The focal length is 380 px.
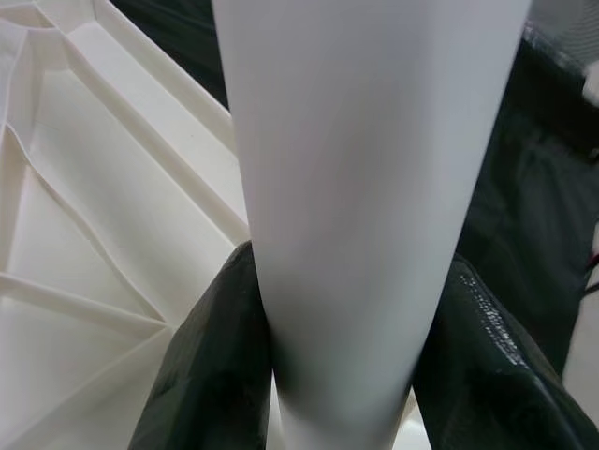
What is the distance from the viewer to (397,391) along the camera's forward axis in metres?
0.068

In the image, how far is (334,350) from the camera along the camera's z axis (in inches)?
2.35

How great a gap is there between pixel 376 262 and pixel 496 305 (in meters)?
0.026

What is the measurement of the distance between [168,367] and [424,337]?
4.2 cm

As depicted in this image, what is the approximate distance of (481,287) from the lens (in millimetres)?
67

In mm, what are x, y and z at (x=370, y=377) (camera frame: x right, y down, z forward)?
(11, 25, 63)

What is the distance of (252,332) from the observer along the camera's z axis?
61 millimetres

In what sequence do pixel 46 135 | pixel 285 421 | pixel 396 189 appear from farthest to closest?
pixel 46 135 → pixel 285 421 → pixel 396 189

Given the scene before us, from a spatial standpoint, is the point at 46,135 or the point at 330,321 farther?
the point at 46,135

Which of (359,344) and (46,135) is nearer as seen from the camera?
(359,344)

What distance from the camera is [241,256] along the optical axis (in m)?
0.075

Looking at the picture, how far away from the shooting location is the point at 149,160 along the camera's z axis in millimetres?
191

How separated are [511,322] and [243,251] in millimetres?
49

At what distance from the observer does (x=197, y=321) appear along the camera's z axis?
0.205 feet

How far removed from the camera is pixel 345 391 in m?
0.064

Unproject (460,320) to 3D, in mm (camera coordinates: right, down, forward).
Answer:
(25, 16, 61)

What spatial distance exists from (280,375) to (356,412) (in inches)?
0.60

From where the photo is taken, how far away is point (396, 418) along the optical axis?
0.076 meters

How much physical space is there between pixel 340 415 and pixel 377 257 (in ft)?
0.112

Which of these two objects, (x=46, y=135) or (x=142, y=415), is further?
(x=46, y=135)

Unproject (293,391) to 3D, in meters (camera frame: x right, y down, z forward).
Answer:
(-0.002, 0.031, 0.071)

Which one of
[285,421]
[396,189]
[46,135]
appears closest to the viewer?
[396,189]

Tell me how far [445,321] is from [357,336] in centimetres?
1.6
